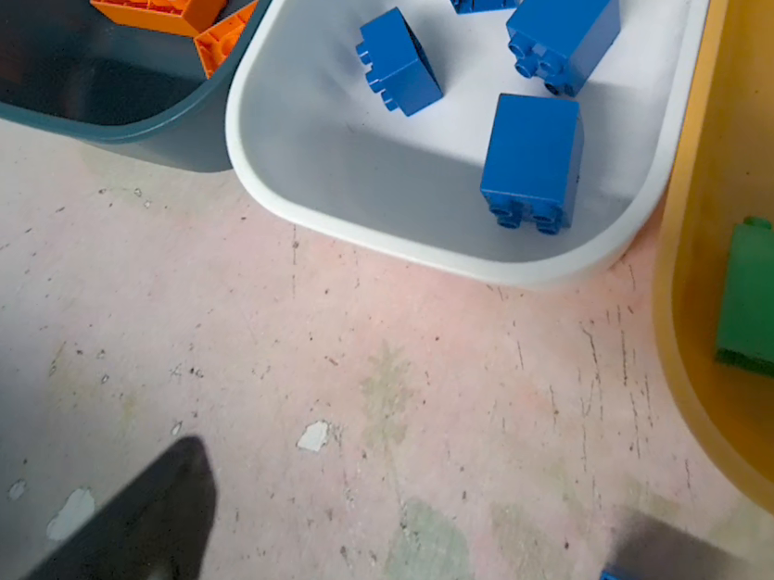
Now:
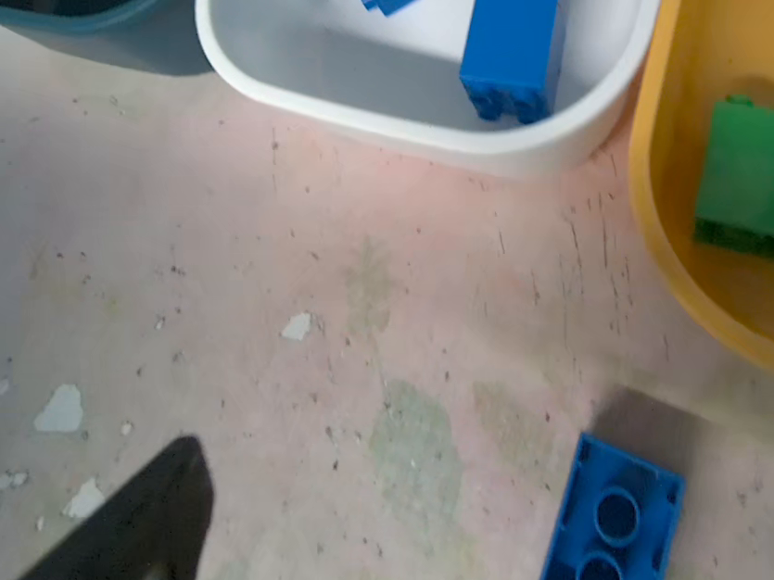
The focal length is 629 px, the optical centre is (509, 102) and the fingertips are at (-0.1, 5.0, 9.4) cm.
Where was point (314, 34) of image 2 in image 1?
[337, 134]
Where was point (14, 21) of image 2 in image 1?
[46, 122]
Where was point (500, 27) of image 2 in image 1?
[520, 140]
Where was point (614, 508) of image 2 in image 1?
out of view
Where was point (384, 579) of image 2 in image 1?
out of view
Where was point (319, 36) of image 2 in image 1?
[342, 136]
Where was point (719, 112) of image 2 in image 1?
[739, 236]
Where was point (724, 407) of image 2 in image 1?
[747, 539]
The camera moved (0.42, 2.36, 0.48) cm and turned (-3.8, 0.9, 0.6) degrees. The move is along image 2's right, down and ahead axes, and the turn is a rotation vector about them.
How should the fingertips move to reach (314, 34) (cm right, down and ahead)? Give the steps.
Match in image 1: (337, 134)
Lens distortion: small, but non-square pixels can throw off triangulation
Depth ≈ 28.1 cm
Right of the camera = (x - centre x) · depth / focal length = (314 - 509) · 28.1 / 629 = -8.7 cm
Down from the camera = (y - centre y) · depth / focal length = (34 - 102) · 28.1 / 629 = -3.0 cm
Offset = (right, down, depth) - fingertips = (-8.7, -3.0, 28.1) - (-0.1, 5.0, 9.4) = (-8.6, -8.0, 18.7) cm
Between the fingers? no
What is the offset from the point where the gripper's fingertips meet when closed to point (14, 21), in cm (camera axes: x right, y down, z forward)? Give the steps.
Match in image 1: (46, 122)
Lens distortion: small, but non-square pixels can throw off triangulation
Depth ≈ 24.0 cm
Right of the camera ≈ -19.0 cm
Down from the camera ≈ -2.9 cm
Offset = (right, down, depth) - fingertips = (-19.0, -2.9, 24.0) - (-0.1, 5.0, 9.4) = (-18.9, -7.9, 14.6) cm
Between the fingers? no
